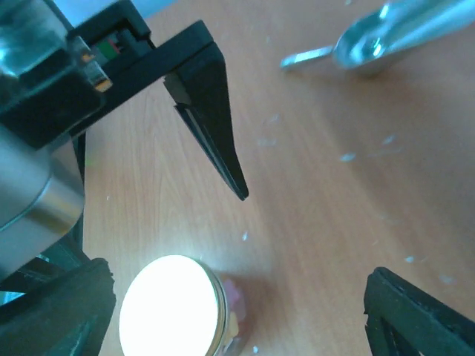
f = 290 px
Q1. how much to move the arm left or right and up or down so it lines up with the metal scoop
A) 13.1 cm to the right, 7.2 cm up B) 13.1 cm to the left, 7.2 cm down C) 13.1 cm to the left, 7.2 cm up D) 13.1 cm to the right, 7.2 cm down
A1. A) 13.1 cm to the right, 7.2 cm up

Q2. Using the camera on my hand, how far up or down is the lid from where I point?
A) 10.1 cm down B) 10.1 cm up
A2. A) 10.1 cm down

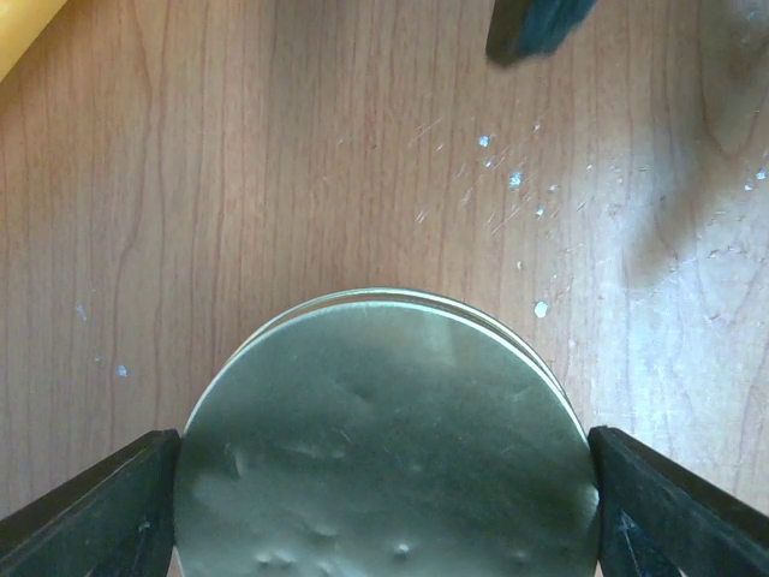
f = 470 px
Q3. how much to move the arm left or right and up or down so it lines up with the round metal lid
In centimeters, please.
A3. 0.0 cm to the left, 1.0 cm up.

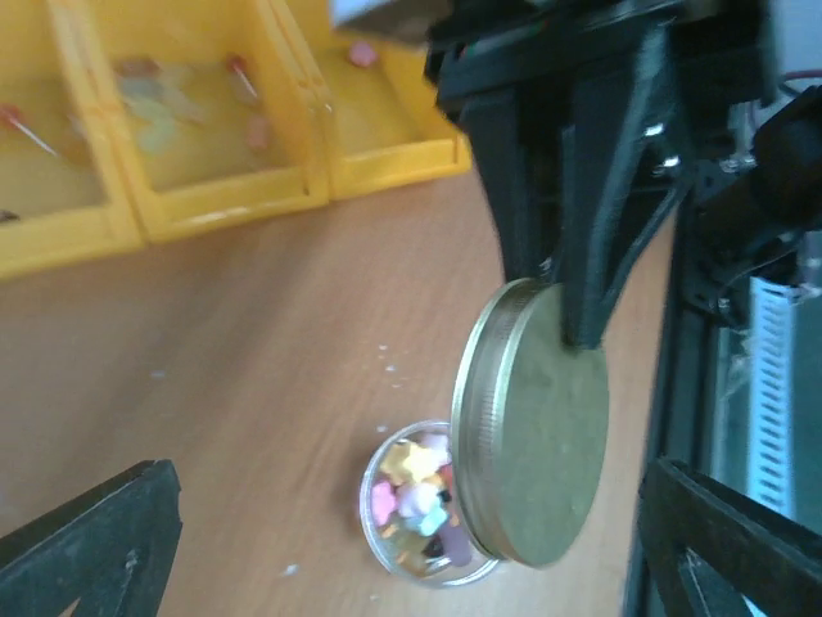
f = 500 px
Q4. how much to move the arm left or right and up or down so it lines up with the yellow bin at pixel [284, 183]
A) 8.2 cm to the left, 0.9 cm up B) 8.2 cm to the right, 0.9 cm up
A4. A) 8.2 cm to the left, 0.9 cm up

